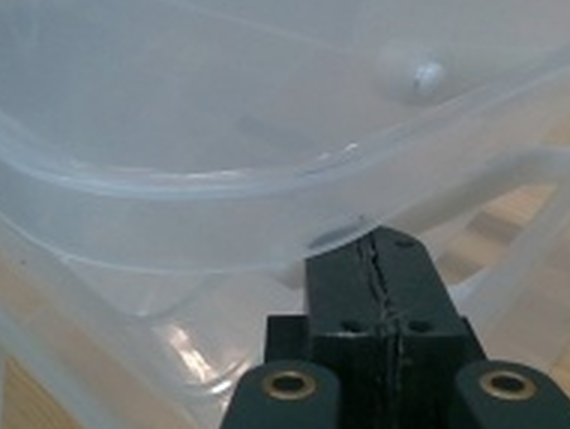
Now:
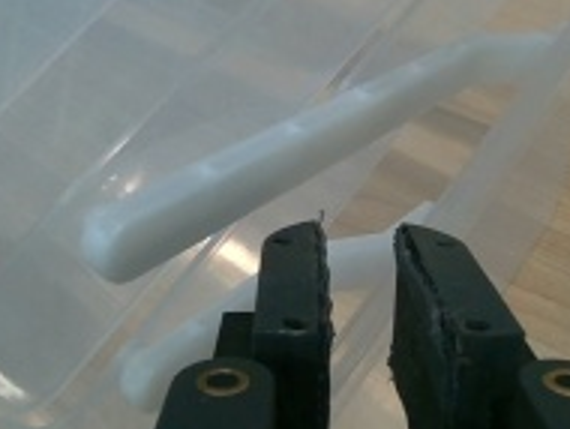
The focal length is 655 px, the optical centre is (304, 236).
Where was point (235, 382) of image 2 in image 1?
on the gripper
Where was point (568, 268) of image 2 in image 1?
out of view
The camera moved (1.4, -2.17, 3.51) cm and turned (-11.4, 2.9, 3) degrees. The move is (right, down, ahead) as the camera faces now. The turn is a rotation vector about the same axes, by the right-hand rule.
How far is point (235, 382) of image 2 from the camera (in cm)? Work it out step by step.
Same point in image 1: it moves with the camera, so can't triangulate
Depth by eye ≈ 7.3 cm
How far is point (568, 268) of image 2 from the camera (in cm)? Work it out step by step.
Same point in image 1: out of view, so can't triangulate
Depth by eye ≈ 21.4 cm
